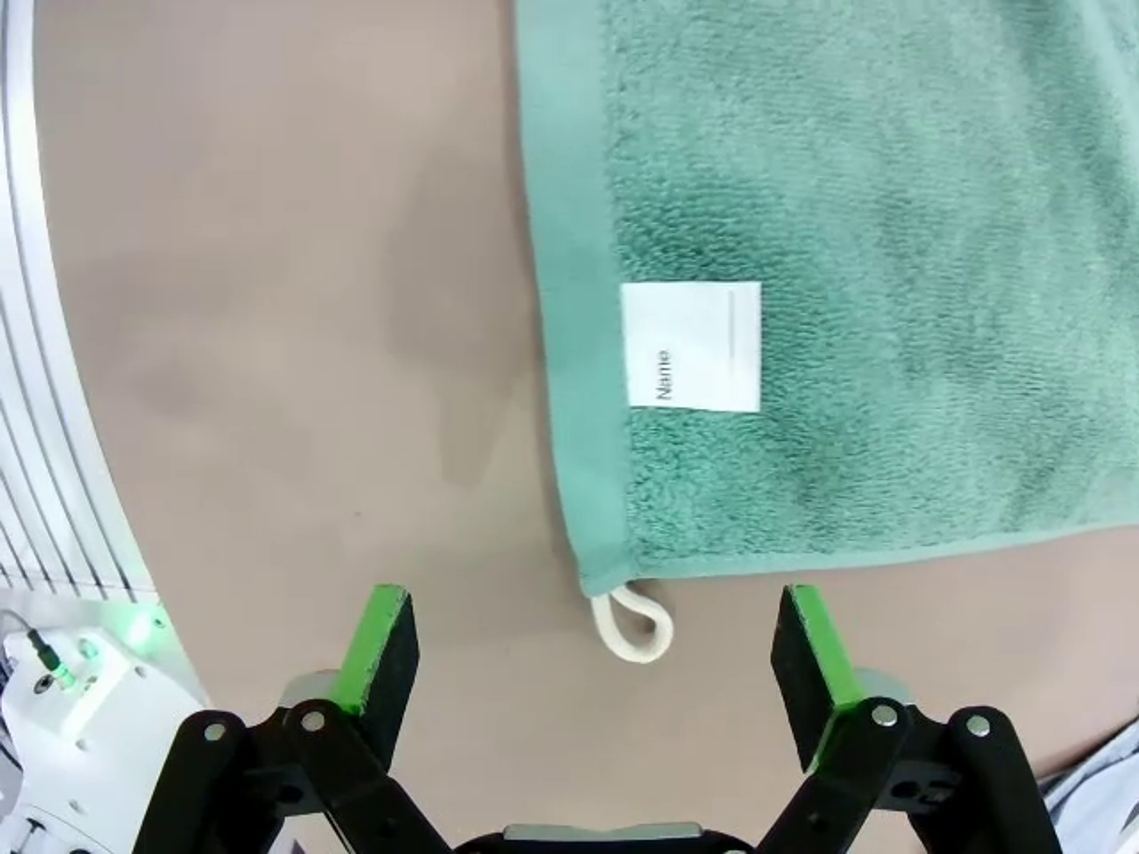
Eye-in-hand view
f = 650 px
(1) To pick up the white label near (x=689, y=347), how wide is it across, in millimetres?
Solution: About 33 mm across.
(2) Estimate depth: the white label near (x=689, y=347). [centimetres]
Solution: That's 15.0 cm.
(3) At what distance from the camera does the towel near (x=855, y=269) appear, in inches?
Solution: Roughly 5.6 in.
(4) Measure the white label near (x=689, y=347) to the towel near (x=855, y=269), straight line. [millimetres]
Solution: 46 mm
